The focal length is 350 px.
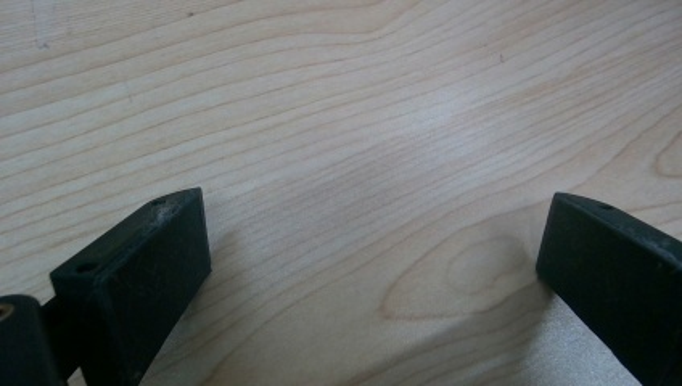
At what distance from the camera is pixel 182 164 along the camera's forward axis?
0.362 ft

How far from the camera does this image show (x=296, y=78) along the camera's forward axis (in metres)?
0.125

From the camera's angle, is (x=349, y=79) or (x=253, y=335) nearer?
(x=253, y=335)

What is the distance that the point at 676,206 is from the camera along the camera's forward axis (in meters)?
0.106

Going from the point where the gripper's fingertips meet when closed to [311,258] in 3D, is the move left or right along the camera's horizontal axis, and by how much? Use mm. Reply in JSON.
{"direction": "left", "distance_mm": 18}

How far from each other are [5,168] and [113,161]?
0.033 metres

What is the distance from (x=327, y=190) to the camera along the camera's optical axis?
0.107m

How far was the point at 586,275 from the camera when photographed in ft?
0.226

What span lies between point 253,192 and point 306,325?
0.042 m

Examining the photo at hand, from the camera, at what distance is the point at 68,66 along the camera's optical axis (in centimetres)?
12.7

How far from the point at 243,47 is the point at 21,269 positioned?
0.099 meters

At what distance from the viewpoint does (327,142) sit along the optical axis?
11.4cm

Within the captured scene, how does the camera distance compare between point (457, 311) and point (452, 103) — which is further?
point (452, 103)

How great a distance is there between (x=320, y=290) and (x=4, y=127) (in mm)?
119

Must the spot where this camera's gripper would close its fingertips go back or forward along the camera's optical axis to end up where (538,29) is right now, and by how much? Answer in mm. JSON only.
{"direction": "forward", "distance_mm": 23}

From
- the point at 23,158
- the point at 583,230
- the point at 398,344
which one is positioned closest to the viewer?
the point at 583,230

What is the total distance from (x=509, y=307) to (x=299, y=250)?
5.9 cm

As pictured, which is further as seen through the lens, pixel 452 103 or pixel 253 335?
pixel 452 103

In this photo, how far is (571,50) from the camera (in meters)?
0.132

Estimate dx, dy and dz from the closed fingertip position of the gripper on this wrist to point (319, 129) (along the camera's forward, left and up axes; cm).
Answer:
(0.3, 1.7, 2.9)

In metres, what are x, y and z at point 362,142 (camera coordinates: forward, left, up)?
(0.114, -0.007, 0.017)

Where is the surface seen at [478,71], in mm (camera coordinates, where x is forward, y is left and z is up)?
(127, -50, 45)

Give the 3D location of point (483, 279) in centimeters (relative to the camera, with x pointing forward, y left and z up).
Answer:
(9.6, -3.9, -2.4)

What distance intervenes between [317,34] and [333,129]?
0.044 m

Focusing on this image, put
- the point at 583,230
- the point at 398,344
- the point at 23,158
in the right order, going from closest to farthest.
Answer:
the point at 583,230, the point at 398,344, the point at 23,158

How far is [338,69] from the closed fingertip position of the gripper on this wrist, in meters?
0.055

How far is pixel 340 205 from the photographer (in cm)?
10.5
